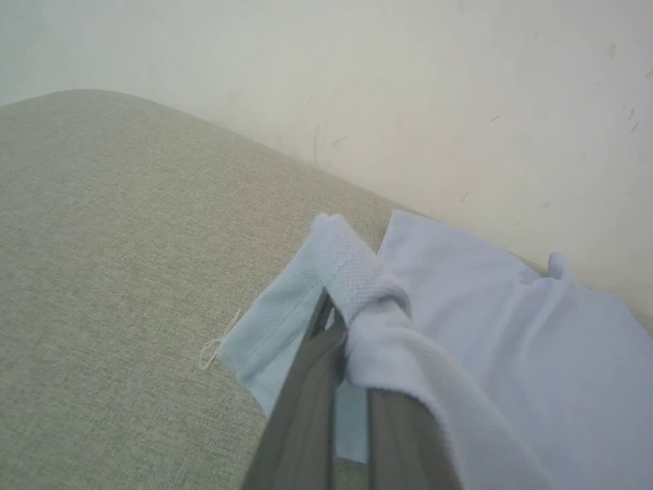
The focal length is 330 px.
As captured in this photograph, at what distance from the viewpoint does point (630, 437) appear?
0.737 feet

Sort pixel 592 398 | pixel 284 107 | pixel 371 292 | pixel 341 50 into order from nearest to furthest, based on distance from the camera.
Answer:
pixel 371 292 < pixel 592 398 < pixel 341 50 < pixel 284 107

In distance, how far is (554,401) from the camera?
234 millimetres

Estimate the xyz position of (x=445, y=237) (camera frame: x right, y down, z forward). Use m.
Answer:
(0.132, -0.007, 0.361)

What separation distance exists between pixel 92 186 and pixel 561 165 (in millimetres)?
582

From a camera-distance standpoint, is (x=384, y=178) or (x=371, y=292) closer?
(x=371, y=292)

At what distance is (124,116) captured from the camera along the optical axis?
1.279ft

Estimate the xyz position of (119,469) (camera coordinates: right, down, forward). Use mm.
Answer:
(-92, 100, 156)

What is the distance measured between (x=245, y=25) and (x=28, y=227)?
0.399 metres

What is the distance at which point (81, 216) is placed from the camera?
254mm

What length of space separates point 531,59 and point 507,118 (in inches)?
3.15

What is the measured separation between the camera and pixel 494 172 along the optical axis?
1.671ft

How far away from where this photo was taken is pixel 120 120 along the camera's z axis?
38.2 centimetres

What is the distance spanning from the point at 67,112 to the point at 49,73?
367 mm

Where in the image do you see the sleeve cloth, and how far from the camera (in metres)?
[364,300], 0.082 metres

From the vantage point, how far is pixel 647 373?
286mm

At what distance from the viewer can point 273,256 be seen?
273mm

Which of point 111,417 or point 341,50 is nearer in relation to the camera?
point 111,417

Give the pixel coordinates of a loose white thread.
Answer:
[212, 345]
